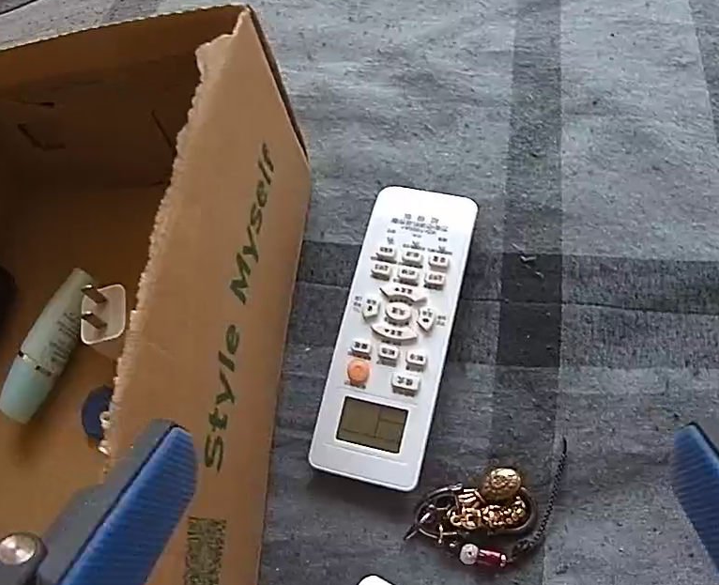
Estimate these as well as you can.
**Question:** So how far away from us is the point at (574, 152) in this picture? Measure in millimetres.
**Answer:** 273

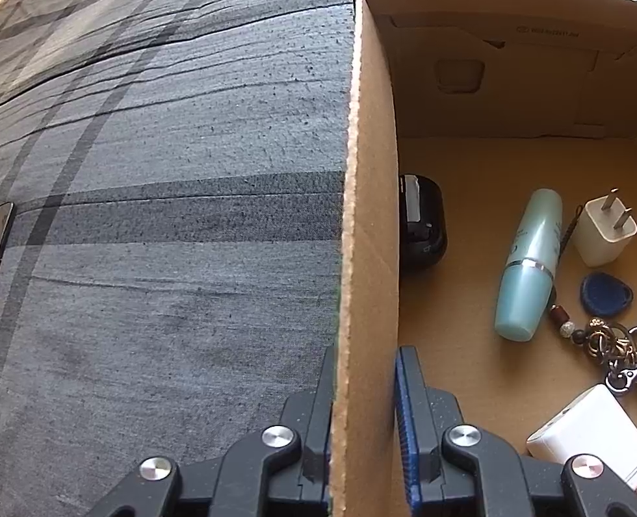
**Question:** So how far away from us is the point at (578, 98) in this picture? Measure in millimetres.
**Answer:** 206

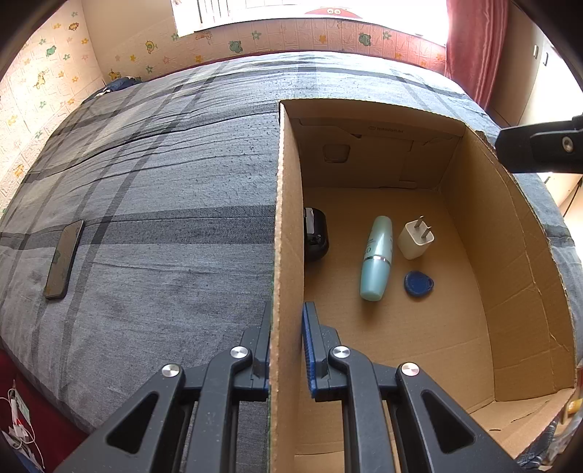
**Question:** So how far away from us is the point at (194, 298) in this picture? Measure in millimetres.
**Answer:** 200

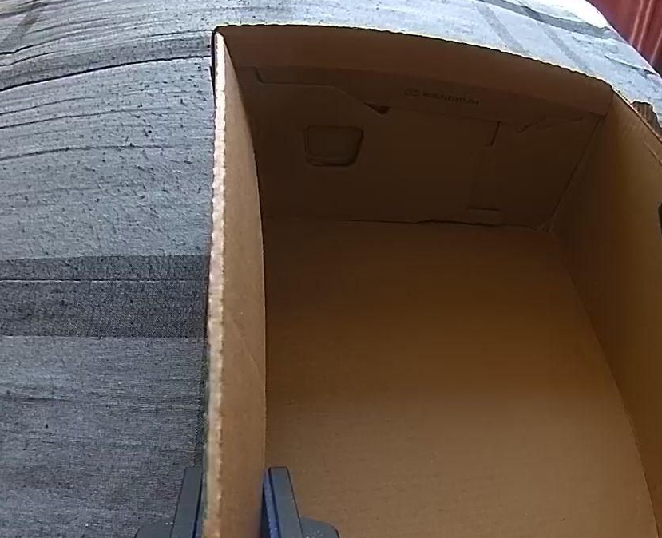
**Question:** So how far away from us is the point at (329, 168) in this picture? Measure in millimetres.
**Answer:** 260

